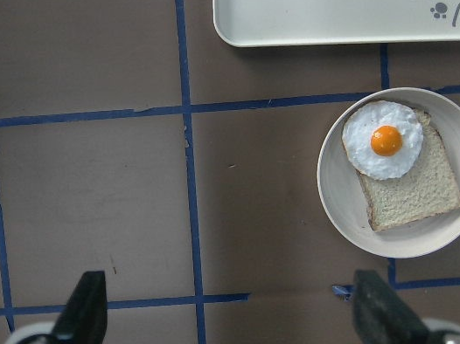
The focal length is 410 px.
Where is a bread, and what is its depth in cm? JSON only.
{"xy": [426, 191], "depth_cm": 47.2}
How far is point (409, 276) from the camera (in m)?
0.499
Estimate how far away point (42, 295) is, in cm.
50.6
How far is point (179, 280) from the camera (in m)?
0.503
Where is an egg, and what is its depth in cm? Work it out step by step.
Pixel: (381, 134)
Opposite edges: (342, 140), (422, 140)
Apparent span = 422 - 342 = 80 px
Physical span ≈ 9.2 cm
Depth = focal length × physical span / apparent span = 410 × 9.2 / 80 = 47.1 cm
